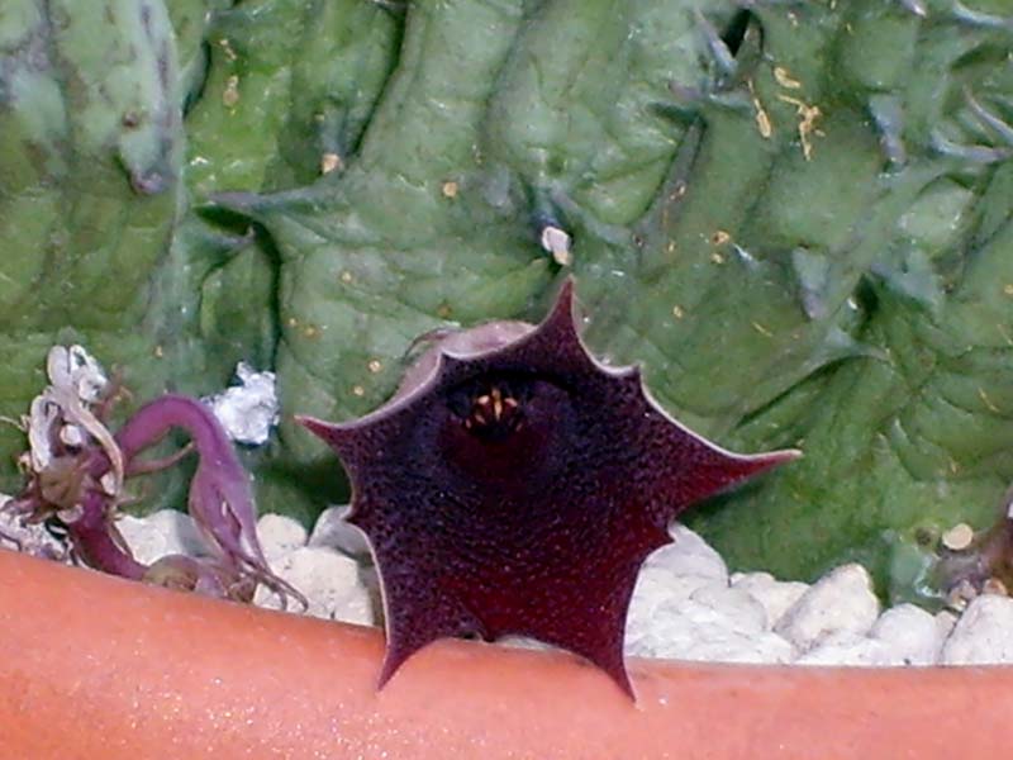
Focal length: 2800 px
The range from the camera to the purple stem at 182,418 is 0.171 m.
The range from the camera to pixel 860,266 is 0.170 m.
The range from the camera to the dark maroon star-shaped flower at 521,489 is 0.156 m.
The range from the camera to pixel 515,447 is 0.156 m.
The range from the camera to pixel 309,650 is 0.153 m.
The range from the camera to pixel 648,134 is 0.177 m.
